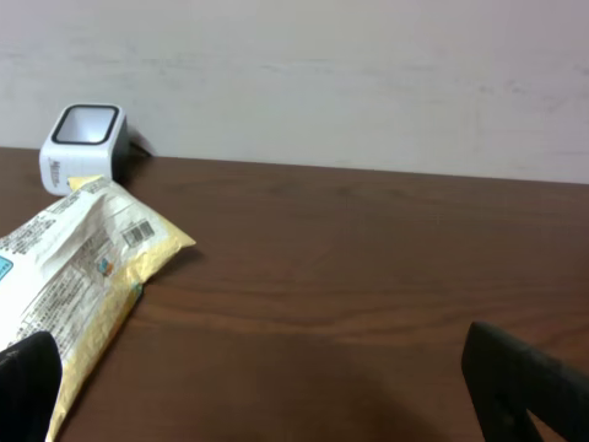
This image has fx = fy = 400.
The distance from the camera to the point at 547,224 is 515 millimeters.
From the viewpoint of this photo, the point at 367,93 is 561 millimeters away.
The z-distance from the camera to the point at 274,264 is 397 millimeters.
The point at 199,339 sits 306 millimeters from the camera.
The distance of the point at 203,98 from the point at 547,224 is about 475 millimeters.
